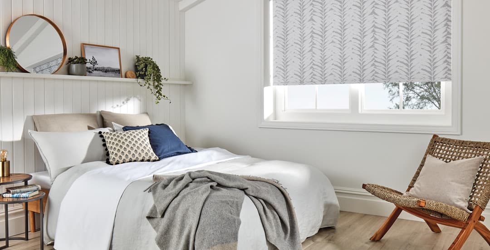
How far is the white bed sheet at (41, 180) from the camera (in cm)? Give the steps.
Endpoints: (28, 182), (51, 182)
Physical span ~ 19.2 cm
Span in the image = 51 - 28 = 23 px
Focal length ~ 380 px
Depth = focal length * physical span / span in the image = 380 * 19.2 / 23 = 317.2 cm
